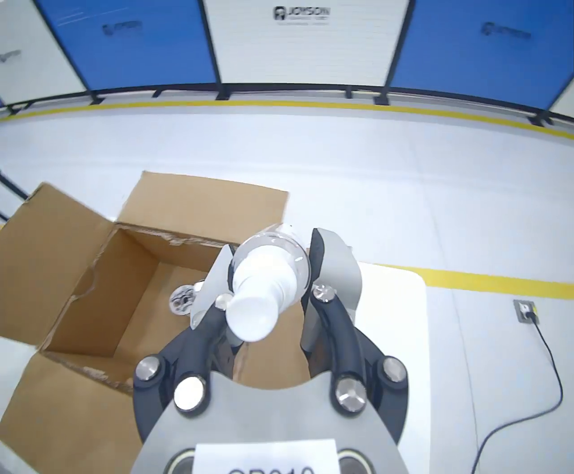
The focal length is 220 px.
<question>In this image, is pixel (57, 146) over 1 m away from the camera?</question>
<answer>yes</answer>
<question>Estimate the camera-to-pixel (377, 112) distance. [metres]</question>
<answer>Pixel (377, 112) sits about 1.77 m away.</answer>
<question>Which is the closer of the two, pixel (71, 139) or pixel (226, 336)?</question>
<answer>It's pixel (226, 336).</answer>
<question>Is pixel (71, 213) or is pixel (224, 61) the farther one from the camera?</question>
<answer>Pixel (224, 61) is deeper.</answer>
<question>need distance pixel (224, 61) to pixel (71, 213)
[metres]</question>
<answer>~2.11 m</answer>
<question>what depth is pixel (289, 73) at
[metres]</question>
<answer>It's about 1.84 m away.</answer>
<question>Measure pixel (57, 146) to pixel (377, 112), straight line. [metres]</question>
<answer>It's about 2.79 m.</answer>
